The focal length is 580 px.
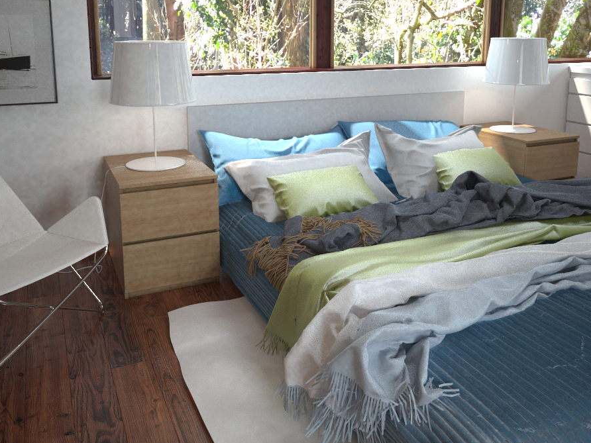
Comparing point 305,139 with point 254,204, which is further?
point 305,139

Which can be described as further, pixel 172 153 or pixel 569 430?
pixel 172 153

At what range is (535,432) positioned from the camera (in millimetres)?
1356

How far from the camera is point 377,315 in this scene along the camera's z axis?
1640 millimetres

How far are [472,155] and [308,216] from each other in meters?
1.07

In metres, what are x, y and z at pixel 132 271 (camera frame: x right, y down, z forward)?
(-0.70, 0.21, 2.58)

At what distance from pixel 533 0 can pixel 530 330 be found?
10.3ft

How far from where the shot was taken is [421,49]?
3.74m

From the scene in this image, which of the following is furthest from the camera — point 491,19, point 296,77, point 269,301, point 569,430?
point 491,19

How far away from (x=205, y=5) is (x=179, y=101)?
83 centimetres

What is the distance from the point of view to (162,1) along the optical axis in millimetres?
2985

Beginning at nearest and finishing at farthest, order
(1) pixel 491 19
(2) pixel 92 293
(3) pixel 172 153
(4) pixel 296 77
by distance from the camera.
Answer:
(2) pixel 92 293, (3) pixel 172 153, (4) pixel 296 77, (1) pixel 491 19

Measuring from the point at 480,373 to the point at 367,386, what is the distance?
0.99 ft

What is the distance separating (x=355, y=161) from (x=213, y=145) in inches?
29.2

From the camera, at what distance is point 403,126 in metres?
3.46

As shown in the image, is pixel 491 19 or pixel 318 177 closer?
pixel 318 177

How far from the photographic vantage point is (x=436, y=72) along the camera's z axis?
3.67 meters

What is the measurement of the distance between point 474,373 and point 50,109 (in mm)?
2284

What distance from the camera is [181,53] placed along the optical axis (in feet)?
8.37

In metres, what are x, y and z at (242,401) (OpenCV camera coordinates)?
(-0.16, 0.56, 1.93)

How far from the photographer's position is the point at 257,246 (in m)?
2.36

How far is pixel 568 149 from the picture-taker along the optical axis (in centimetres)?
347

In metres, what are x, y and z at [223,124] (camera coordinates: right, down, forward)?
(-0.40, -0.53, 3.16)
